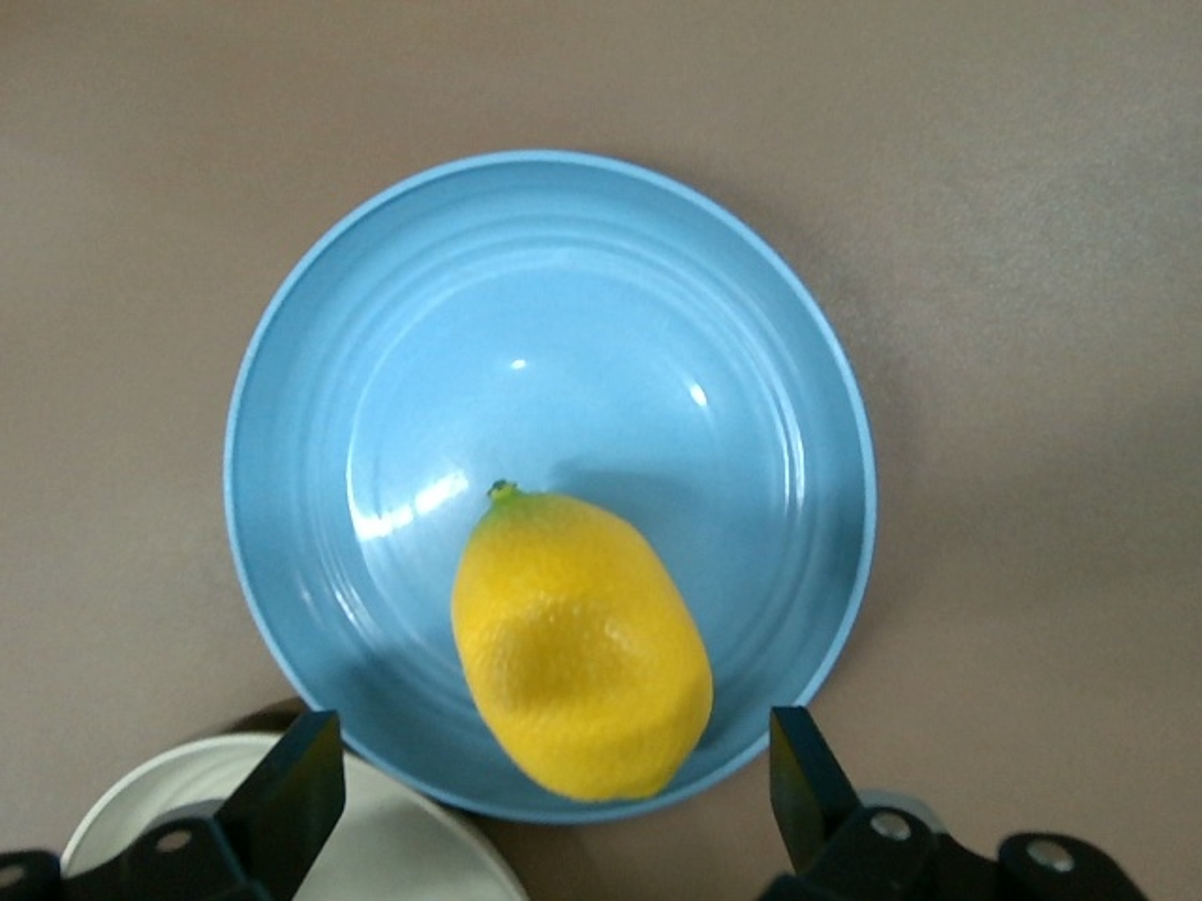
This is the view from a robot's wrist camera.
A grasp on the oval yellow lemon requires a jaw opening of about 2.4 in.
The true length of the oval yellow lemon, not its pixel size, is 3.6 in.
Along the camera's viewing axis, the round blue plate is 8.9 in out.
